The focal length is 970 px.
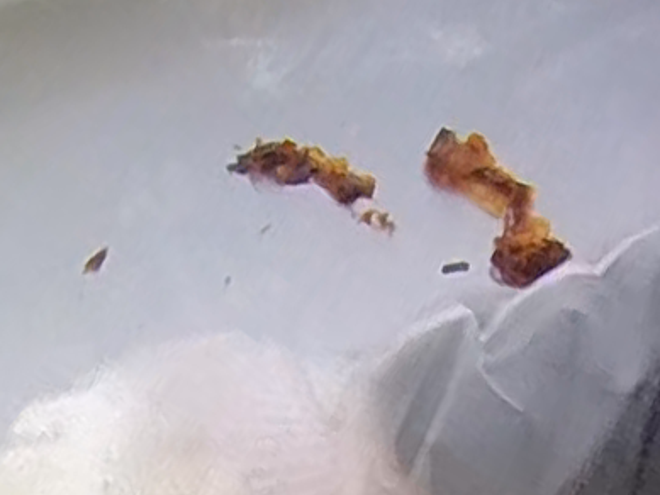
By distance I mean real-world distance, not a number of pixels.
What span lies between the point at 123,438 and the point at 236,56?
1.109 ft

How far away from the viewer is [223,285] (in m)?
0.48

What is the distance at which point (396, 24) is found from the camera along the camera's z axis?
63.9 cm

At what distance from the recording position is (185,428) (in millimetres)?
334

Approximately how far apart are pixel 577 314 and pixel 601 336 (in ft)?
0.04

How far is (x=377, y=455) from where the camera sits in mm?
327

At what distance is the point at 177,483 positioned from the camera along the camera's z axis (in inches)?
12.80

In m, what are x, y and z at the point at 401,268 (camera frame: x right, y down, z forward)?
(0.035, 0.010, 0.484)

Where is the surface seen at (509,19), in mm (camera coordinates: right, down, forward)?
(118, -150, 624)

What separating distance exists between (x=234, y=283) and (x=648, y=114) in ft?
0.88

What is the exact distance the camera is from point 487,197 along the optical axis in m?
0.52

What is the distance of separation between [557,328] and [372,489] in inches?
3.30

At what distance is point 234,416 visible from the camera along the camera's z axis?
34.2cm

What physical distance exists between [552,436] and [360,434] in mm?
63

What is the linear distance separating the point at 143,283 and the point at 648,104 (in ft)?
1.03

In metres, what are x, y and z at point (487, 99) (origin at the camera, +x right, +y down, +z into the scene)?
(0.098, -0.092, 0.592)

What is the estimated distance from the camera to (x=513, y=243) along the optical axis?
0.47 meters

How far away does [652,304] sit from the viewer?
34.1 cm
